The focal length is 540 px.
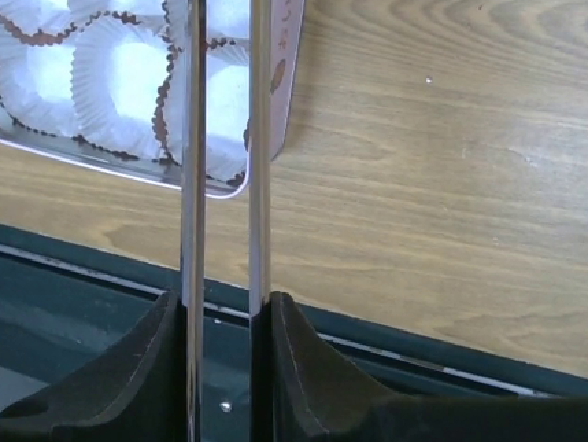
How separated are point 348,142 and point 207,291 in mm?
154

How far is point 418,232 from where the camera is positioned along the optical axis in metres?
0.319

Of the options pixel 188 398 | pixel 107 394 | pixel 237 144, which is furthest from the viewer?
pixel 237 144

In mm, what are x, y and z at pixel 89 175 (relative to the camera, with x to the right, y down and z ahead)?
(-145, -33, 372)

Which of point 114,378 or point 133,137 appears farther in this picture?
point 133,137

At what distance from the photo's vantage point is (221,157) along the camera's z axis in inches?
12.17

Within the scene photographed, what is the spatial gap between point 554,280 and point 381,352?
0.117 metres

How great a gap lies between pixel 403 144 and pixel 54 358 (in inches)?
14.10

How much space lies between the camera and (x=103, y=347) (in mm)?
439

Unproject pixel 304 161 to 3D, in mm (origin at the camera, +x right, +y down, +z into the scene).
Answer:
(6, -35, 322)

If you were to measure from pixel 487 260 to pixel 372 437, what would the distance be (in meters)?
0.296

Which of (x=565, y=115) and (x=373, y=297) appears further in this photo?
(x=373, y=297)

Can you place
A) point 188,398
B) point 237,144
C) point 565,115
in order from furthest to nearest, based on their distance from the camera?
point 237,144 → point 565,115 → point 188,398

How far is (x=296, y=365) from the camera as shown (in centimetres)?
9.0

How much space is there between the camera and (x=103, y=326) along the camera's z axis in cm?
42.9

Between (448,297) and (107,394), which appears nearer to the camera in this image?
(107,394)

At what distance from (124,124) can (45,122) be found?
0.062m

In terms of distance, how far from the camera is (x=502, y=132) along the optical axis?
285 millimetres

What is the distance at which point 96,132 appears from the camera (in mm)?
317

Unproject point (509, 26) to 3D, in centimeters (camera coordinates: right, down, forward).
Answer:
(10.2, -9.2, 26.5)

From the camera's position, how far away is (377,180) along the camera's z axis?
31.4cm

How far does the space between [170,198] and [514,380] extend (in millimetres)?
249

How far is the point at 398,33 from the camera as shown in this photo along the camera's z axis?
280 millimetres
